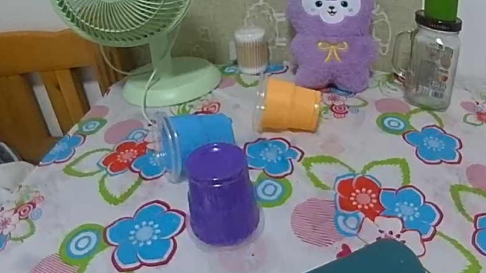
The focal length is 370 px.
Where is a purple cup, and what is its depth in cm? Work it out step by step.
Position in the image: (225, 215)
Edges: (209, 143), (230, 246)
Apparent size = √((230 − 209)² + (246 − 143)²) = 105 px
Actual size ≈ 9.5 cm
Depth = focal length × actual size ÷ apparent size = 370 × 9.5 ÷ 105 = 33.5 cm
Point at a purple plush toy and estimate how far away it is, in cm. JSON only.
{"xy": [329, 3], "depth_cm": 50.8}
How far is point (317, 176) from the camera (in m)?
0.40
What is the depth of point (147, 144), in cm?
50.1
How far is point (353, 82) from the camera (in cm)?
54.4
